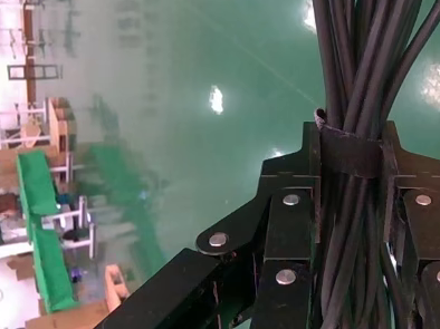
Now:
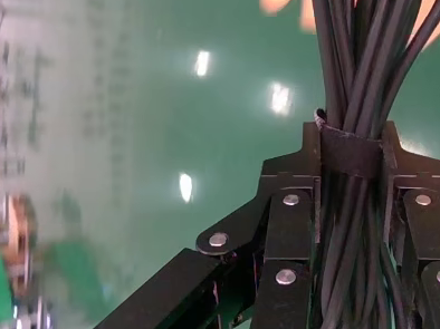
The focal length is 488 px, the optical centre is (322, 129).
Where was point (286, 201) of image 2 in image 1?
on the gripper
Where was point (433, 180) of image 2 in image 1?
on the gripper
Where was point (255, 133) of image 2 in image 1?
hidden
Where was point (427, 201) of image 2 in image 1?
on the gripper
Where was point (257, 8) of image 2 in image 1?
out of view
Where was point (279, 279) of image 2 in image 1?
on the gripper
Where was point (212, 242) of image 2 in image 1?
on the gripper
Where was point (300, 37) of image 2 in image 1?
out of view
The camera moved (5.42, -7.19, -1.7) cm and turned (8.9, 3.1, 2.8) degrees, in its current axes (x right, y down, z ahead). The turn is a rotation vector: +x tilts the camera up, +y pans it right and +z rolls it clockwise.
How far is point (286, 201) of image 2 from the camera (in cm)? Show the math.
In image 1: it moves with the camera, so can't triangulate
Depth by eye ≈ 12.0 cm
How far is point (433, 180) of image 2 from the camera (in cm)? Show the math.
In image 1: it moves with the camera, so can't triangulate
Depth by eye ≈ 13.3 cm
